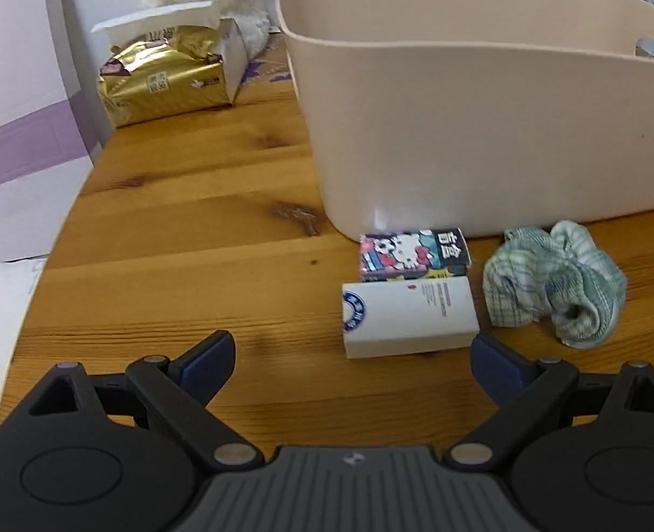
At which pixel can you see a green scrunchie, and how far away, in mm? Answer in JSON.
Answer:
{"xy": [553, 282], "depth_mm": 136}

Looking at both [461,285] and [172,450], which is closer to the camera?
[172,450]

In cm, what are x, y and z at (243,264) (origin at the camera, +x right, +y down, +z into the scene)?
(-4.8, 0.0, 22.5)

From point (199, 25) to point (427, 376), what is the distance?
1.173 feet

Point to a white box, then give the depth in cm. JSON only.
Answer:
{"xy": [408, 317], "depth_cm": 17.4}

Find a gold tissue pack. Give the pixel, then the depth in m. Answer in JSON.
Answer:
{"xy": [165, 77], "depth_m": 0.323}

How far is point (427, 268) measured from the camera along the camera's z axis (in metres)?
0.182

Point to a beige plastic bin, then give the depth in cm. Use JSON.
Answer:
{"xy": [489, 104], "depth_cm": 13.4}

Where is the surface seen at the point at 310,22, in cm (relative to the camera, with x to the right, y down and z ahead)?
(-1.5, -18.1, 26.2)

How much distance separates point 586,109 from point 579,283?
0.240ft

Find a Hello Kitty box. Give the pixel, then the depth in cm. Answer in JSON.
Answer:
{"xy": [413, 254], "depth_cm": 18.6}

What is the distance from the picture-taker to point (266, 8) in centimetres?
48.0

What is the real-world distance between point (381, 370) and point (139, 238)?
0.180 m

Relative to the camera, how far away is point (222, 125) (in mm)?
332

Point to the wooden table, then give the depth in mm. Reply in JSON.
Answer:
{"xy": [181, 223], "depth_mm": 254}

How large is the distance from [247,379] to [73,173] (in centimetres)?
52.4

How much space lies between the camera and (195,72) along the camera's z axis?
32.2cm

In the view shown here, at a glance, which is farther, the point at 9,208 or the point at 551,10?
the point at 9,208

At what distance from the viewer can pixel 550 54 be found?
113 mm

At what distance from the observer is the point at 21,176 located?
50.7cm

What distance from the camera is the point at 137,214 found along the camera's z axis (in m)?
0.266

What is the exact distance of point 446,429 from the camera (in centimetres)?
15.4

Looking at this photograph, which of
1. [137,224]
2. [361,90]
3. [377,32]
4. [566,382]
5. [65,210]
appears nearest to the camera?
[566,382]
